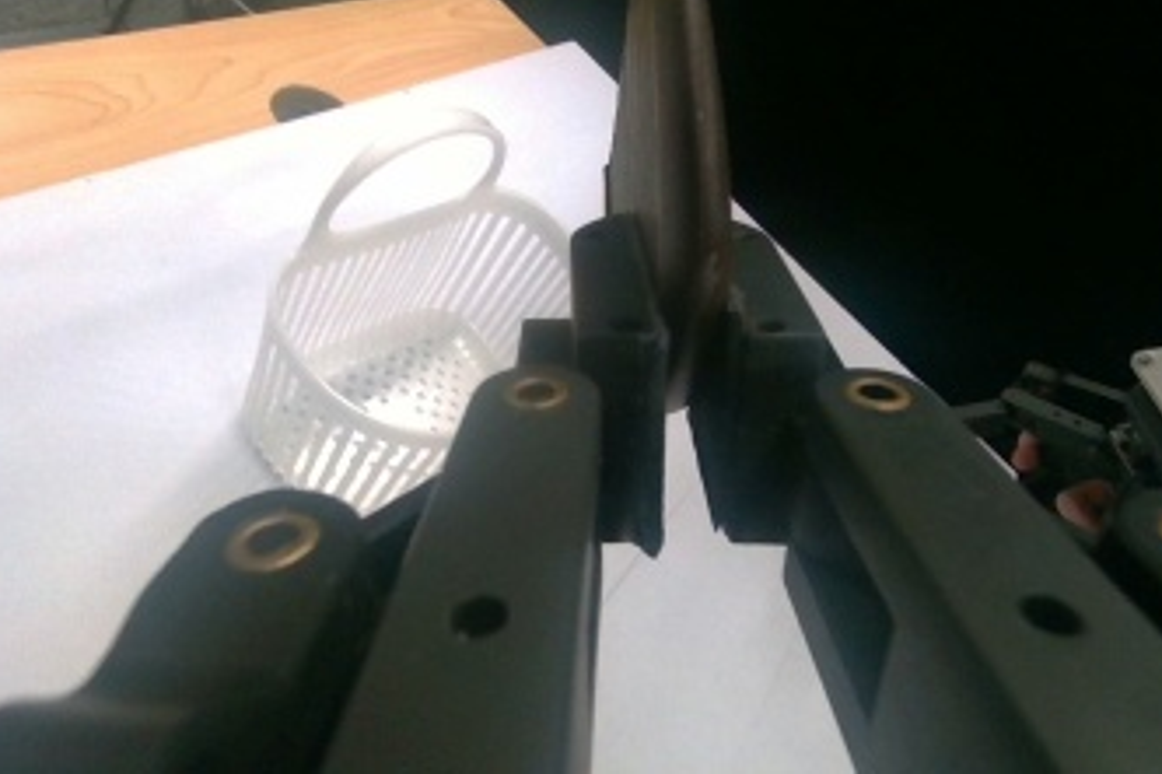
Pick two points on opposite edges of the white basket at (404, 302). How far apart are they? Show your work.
Actual span: about 14.4 cm
Opposite edges: (270, 464), (499, 190)
Span in pixels = sqrt((499 - 270)^2 + (464 - 190)^2) = 357 px
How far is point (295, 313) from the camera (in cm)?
28.9
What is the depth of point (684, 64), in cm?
8.8
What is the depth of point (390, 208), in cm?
41.5
